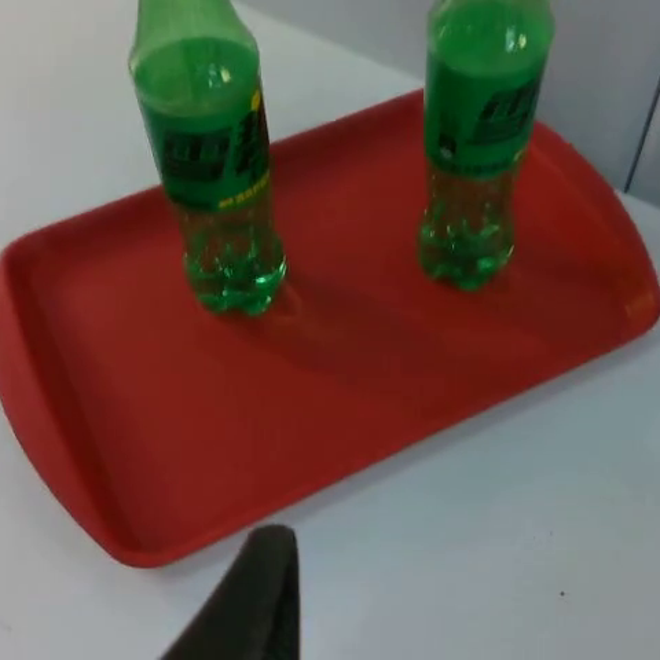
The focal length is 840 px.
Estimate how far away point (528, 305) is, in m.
0.511
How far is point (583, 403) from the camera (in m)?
0.474
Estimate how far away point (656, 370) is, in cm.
48.5
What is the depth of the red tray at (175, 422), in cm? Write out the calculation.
True span ≈ 37.8 cm
Opposite edges: (18, 437), (586, 163)
Span in the image = √((586 - 18)² + (437 - 163)²) = 631 px
Depth = focal length × true span / span in the image = 840 × 37.8 / 631 = 50.3 cm
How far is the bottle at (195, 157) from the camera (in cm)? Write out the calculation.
True span ≈ 5.7 cm
Opposite edges: (155, 163), (269, 148)
Span in the image = √((269 - 155)² + (163 - 148)²) = 115 px
Depth = focal length × true span / span in the image = 840 × 5.7 / 115 = 41.6 cm
